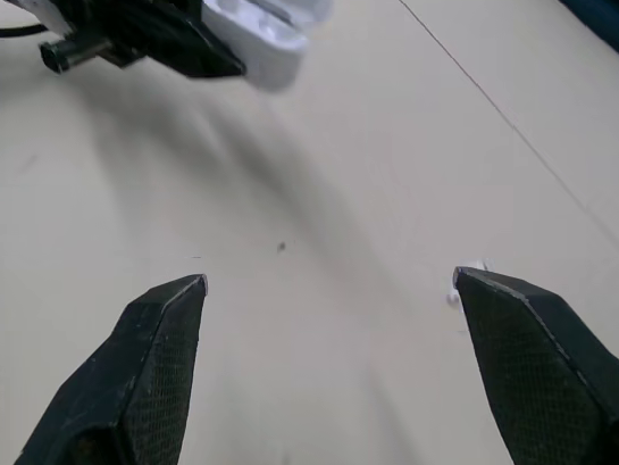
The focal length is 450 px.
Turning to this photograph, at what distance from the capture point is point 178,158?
274 millimetres

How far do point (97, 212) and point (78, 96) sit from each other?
0.096 metres

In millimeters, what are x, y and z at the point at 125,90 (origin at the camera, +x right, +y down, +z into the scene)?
(-124, -96, 296)

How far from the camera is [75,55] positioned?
207 mm

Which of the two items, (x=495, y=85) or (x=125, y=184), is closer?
(x=125, y=184)

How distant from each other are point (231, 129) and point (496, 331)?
24.8cm

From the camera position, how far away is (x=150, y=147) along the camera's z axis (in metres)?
0.274

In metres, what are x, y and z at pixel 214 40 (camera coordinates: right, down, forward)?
(-0.044, -0.089, 0.205)

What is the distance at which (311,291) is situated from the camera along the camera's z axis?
0.241m

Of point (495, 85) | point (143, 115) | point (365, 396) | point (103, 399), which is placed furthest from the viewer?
point (495, 85)

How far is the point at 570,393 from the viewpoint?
0.063 metres

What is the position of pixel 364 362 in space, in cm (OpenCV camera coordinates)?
(2.7, 6.5, 22.1)

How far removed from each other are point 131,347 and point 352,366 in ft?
0.546

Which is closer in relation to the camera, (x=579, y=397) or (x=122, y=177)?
(x=579, y=397)

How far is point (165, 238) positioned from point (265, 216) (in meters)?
0.059

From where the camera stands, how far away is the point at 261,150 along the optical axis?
0.294 m

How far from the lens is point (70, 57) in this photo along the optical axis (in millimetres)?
206

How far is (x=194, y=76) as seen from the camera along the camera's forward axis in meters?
0.222

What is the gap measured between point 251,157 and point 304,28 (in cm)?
10.1

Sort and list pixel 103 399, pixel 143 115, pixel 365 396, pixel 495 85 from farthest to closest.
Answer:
1. pixel 495 85
2. pixel 143 115
3. pixel 365 396
4. pixel 103 399

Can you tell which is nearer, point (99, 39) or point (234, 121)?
point (99, 39)

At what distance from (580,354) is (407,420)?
6.26 inches

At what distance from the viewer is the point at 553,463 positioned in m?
0.066
